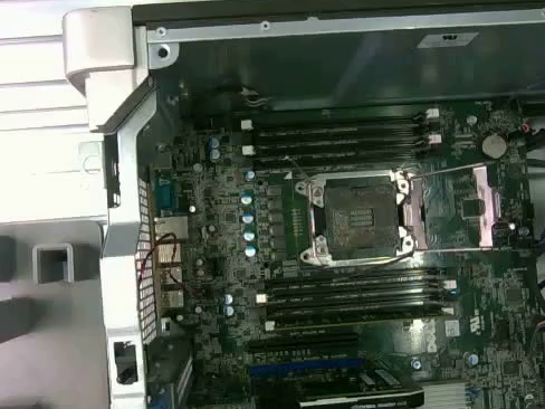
In camera coordinates, pixel <99, 179> has a depth of 8.7 inches.
The socket near <356, 216> is at a depth of 14.2 inches.
Seen from the camera, pixel <373, 401> lies further off than pixel <110, 251> by about 3.1 inches.
